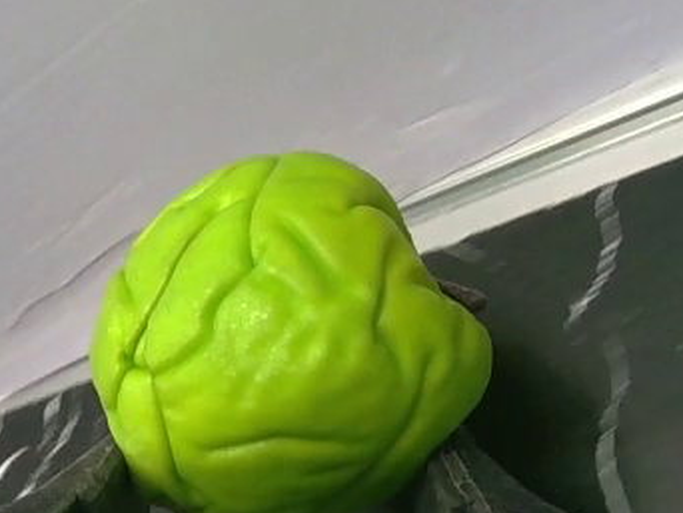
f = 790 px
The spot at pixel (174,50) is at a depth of 182 mm.
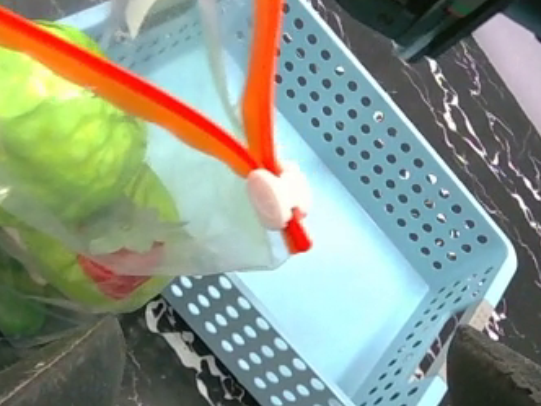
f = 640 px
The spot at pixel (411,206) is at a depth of 492 mm.
